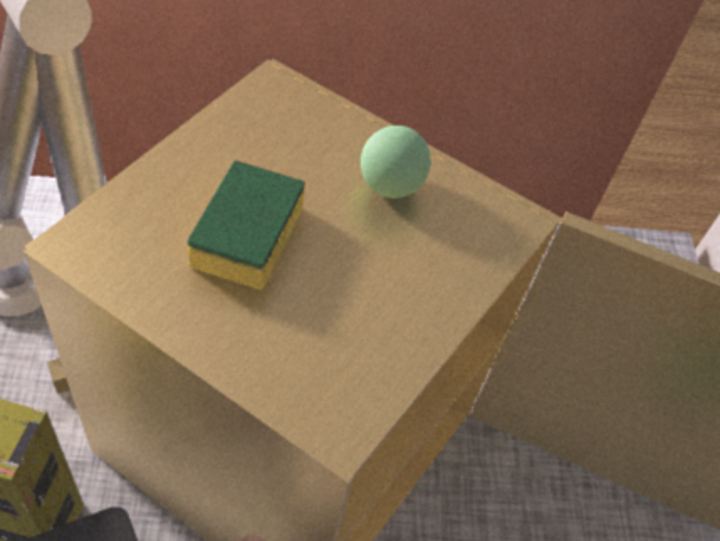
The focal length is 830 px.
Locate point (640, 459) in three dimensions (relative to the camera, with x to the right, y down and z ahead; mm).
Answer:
(296, 200, 882)

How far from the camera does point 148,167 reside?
2.275ft

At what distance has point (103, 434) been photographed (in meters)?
0.81

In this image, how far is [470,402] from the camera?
93.7 centimetres

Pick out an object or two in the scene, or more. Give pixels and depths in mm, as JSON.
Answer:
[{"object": "sponge", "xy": [245, 224], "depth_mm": 625}, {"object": "box", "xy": [9, 469], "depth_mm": 648}]

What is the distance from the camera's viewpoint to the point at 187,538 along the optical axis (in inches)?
32.67

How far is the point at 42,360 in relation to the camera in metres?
0.94

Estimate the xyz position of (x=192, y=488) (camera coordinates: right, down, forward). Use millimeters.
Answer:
(-156, 201, 746)

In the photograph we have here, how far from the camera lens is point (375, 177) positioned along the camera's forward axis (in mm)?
670

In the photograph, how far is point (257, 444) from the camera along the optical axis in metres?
0.58

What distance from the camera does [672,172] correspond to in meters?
2.21

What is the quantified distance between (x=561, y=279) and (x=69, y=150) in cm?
49.3
